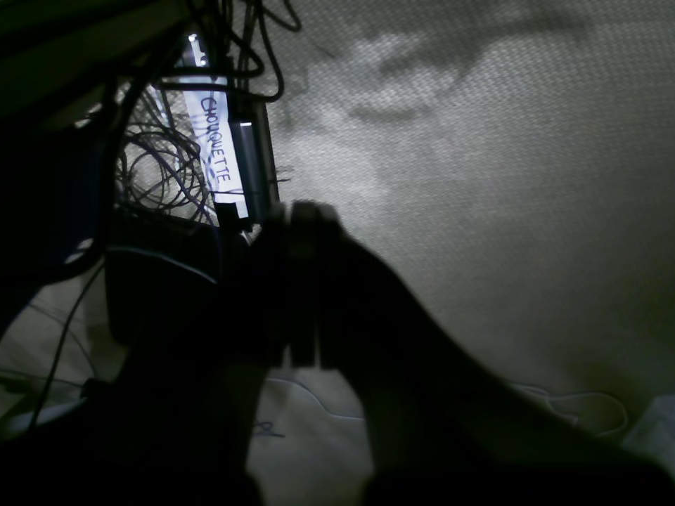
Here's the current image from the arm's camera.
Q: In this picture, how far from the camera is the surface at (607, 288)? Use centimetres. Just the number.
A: 85.2
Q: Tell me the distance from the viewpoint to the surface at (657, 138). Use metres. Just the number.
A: 0.661
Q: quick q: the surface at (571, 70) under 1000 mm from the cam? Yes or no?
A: yes
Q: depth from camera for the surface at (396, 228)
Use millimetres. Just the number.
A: 749
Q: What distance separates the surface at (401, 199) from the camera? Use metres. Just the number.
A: 0.712
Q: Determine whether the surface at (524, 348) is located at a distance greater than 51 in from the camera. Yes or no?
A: no
